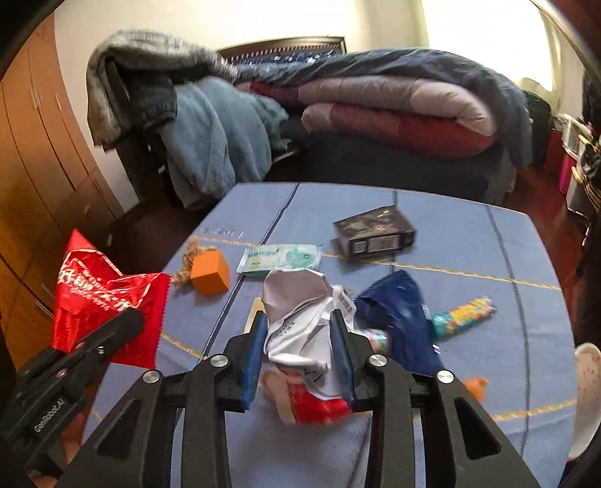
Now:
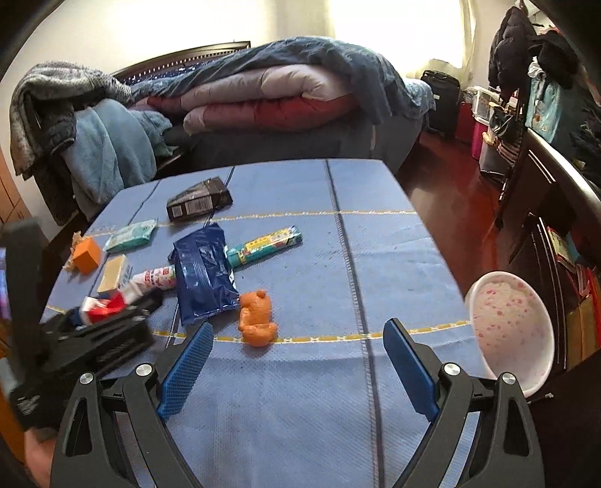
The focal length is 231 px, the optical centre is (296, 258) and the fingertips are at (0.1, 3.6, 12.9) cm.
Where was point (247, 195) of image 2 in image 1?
[422, 236]
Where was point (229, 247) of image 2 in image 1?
[432, 311]
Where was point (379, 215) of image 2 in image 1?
[540, 288]
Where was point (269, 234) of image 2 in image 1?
[469, 302]
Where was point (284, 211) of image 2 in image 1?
[471, 271]
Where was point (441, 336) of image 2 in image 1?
[562, 412]
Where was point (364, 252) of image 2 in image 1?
[533, 331]
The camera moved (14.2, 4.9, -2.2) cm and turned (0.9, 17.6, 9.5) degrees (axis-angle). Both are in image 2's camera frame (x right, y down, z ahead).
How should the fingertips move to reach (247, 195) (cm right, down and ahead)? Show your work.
Same point in image 1: (422, 236)
Lens distortion: too large to triangulate
Depth ≈ 31.3 cm
Right of the camera ≈ -7.0 cm
Down from the camera ≈ -8.9 cm
From the fingertips = (right, down, depth) - fingertips = (-7.0, -8.9, 31.3) - (0.1, 3.6, 12.9) = (-7.1, -12.5, 18.4) cm
Would the fingertips close on that exact spot? no
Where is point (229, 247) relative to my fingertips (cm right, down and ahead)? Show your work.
Same point in image 1: (432, 311)
Lens distortion: too large to triangulate
Depth ≈ 24.6 cm
Right of the camera ≈ -7.4 cm
Down from the camera ≈ -1.2 cm
From the fingertips = (right, down, depth) - fingertips = (-7.4, -1.2, 24.6) - (0.1, 3.6, 12.9) = (-7.5, -4.8, 11.7) cm
Would the fingertips close on that exact spot? no
